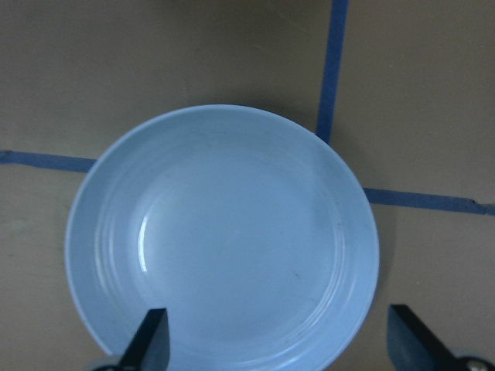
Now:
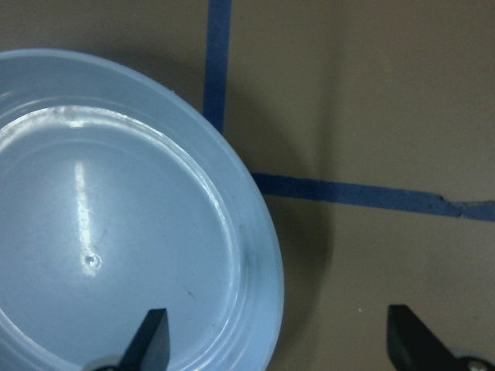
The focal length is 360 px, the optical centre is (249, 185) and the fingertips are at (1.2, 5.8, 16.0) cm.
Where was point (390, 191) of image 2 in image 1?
[440, 197]
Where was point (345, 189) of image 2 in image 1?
[409, 197]
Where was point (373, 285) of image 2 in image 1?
[427, 265]
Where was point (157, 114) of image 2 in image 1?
[288, 147]
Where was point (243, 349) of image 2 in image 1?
[337, 314]
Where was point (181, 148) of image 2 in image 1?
[301, 171]
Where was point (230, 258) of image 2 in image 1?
[330, 248]
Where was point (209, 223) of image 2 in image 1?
[316, 223]
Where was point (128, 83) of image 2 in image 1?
[273, 126]
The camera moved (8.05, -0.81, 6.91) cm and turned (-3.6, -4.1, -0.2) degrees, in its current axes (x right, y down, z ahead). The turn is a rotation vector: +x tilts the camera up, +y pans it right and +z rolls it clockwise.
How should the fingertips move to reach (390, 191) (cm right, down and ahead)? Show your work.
In image 1: (440, 197)
Lens distortion: small
Corrected for the turn = (440, 197) rotated by (3.6, 4.1, 0.2) degrees = (474, 175)
Disparity in x = 474 − 390 = 84 px
Pixels from centre = 474 − 249 = 225 px
Depth = (focal length × move right − pixels from centre × move ahead) / disparity = (360 × 8.05 − 225 × 6.91) / 84 = (2898 − 1554.75) / 84 = 1343.25 / 84 = 16.0 cm
Right of the camera = (x − centre x) × depth / focal length = (390 − 249) × 16.0 / 360 = 6.3 cm
Down from the camera = (y − centre y) × depth / focal length = (191 − 185) × 16.0 / 360 = 0.3 cm
From the fingertips = (right, down, depth) − fingertips = (6.3, 0.3, 16.0) − (1.2, 5.8, 16.0) = (5.1, -5.5, 0.0) cm
If I closed now, would that point be between the fingertips? no
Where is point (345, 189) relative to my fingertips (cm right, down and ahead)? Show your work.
In image 1: (409, 197)
Lens distortion: small
Corrected for the turn = (409, 197) rotated by (3.6, 4.1, 0.2) degrees = (441, 175)
Disparity in x = 441 − 345 = 96 px
Pixels from centre = 441 − 249 = 192 px
Depth = (focal length × move right − pixels from centre × move ahead) / disparity = (360 × 8.05 − 192 × 6.91) / 96 = (2898 − 1326.72) / 96 = 1571.28 / 96 = 16.4 cm
Right of the camera = (x − centre x) × depth / focal length = (345 − 249) × 16.4 / 360 = 4.4 cm
Down from the camera = (y − centre y) × depth / focal length = (189 − 185) × 16.4 / 360 = 0.2 cm
From the fingertips = (right, down, depth) − fingertips = (4.4, 0.2, 16.4) − (1.2, 5.8, 16.0) = (3.2, -5.6, 0.4) cm
If I closed now, would that point be between the fingertips? no
